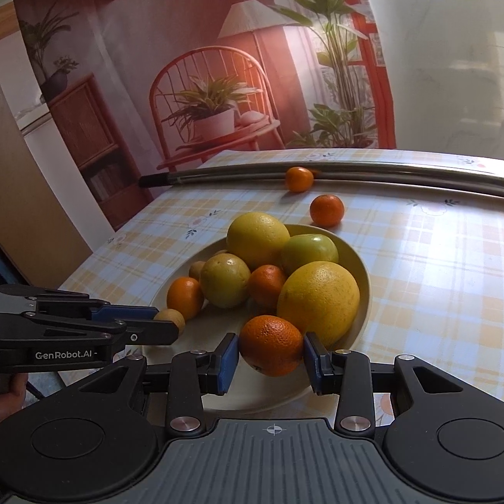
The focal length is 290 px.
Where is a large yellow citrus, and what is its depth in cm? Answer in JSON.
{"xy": [319, 298], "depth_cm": 17.4}
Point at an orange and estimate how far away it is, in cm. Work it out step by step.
Pixel: (270, 342)
Endpoints: (258, 370), (283, 320)
Apparent size = sqrt((283 - 258)^2 + (370 - 320)^2) = 56 px
Real size ≈ 2.8 cm
Distance from the camera = focal length * real size / apparent size = 290 * 2.8 / 56 = 14.5 cm
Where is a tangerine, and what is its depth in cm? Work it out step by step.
Pixel: (328, 207)
Endpoints: (309, 211), (344, 211)
Apparent size = 344 - 309 = 35 px
Real size ≈ 3.8 cm
Distance from the camera = focal length * real size / apparent size = 290 * 3.8 / 35 = 31.5 cm
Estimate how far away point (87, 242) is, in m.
1.093
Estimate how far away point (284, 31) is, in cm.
73.1
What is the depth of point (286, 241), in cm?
24.8
